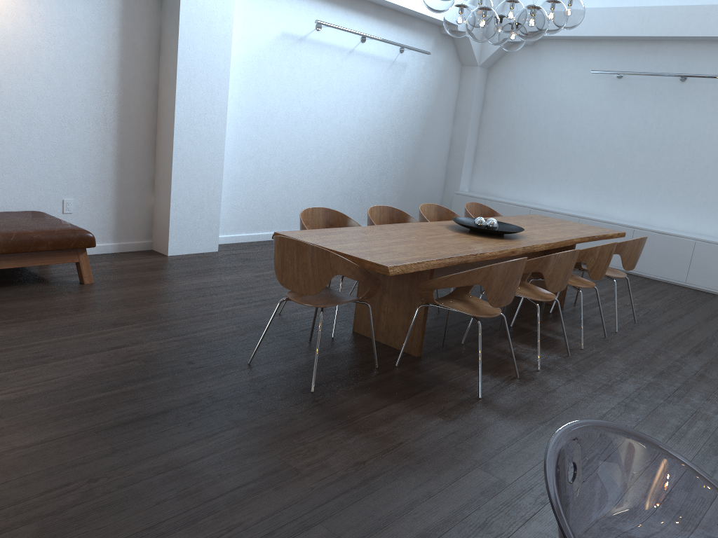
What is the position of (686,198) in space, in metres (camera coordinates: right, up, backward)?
(4.23, 0.91, -8.03)

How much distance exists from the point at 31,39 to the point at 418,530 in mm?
4876

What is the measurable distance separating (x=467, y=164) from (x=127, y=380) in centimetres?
752

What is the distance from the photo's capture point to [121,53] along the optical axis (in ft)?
18.5

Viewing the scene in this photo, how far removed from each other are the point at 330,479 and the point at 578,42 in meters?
7.99

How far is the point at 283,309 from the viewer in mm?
4934

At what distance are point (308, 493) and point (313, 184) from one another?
18.6 ft

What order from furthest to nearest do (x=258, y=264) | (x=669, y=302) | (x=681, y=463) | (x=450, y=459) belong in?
(x=669, y=302) > (x=258, y=264) > (x=450, y=459) > (x=681, y=463)

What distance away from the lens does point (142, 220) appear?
20.4 feet

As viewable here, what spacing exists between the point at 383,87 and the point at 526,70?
2394mm

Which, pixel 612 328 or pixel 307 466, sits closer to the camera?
pixel 307 466

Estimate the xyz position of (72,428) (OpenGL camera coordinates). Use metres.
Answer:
(-1.31, -0.73, -2.84)

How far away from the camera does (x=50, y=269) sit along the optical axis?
5.25 metres

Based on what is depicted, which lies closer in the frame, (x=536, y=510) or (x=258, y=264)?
(x=536, y=510)

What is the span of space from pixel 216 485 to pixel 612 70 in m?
8.04

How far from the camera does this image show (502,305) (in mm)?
3789

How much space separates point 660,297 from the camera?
6.98m

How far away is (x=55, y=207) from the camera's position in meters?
5.53

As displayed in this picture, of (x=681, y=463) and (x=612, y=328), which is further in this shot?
(x=612, y=328)

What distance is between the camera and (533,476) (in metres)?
2.90

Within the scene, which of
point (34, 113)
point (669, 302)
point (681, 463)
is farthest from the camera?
point (669, 302)

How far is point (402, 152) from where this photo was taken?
9077mm

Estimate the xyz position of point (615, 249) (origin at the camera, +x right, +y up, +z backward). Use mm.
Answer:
(2209, 172, -5344)
